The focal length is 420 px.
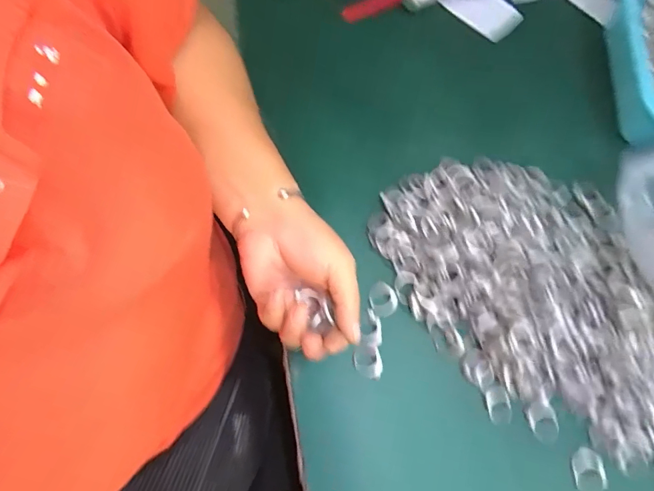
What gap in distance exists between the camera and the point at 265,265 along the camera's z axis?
299 millimetres

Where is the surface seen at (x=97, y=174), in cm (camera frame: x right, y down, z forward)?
(-12.0, -3.7, 22.4)

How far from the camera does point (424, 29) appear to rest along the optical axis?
46.4 centimetres

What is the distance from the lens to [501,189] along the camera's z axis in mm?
366

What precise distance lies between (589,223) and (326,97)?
0.330 metres

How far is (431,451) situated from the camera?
16.36 inches

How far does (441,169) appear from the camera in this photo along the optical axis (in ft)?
1.268

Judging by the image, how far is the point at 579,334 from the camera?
0.327m

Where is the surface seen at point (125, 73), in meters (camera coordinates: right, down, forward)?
(-0.106, -0.090, 0.226)

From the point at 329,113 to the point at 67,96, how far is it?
38.4 cm

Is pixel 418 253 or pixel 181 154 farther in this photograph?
pixel 418 253

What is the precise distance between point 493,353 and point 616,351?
0.311 feet

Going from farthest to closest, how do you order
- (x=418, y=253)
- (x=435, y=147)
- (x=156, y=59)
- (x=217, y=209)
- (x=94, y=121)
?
(x=435, y=147) → (x=418, y=253) → (x=217, y=209) → (x=156, y=59) → (x=94, y=121)

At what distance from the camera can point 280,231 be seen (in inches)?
11.47

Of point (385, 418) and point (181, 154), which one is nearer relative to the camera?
point (181, 154)

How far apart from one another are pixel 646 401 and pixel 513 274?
13.9 centimetres

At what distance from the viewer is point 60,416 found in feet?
0.677

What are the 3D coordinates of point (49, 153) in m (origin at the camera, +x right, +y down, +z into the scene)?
(-0.128, -0.042, 0.197)

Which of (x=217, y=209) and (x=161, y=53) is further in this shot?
(x=217, y=209)

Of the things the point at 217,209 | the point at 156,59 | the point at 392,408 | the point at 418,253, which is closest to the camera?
the point at 156,59

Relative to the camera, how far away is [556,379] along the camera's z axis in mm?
326

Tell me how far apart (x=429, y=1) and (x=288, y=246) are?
0.342m

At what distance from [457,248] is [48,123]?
11.38 inches
